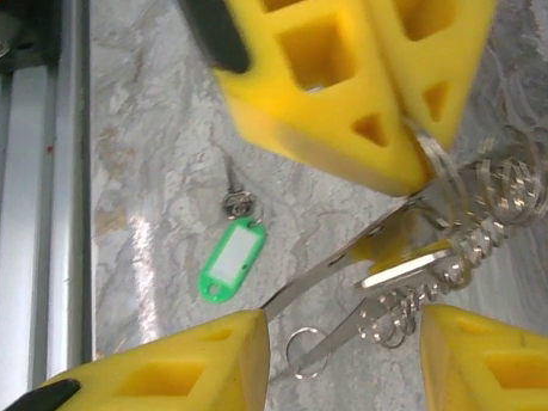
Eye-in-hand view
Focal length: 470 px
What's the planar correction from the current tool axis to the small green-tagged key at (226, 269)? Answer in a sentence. The in-plane displacement from the gripper axis to the small green-tagged key at (226, 269) amounts to 6.2 cm left and 9.1 cm down.
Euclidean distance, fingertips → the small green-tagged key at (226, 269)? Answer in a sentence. The gap between the jaw tips and the small green-tagged key at (226, 269) is about 17.0 cm.
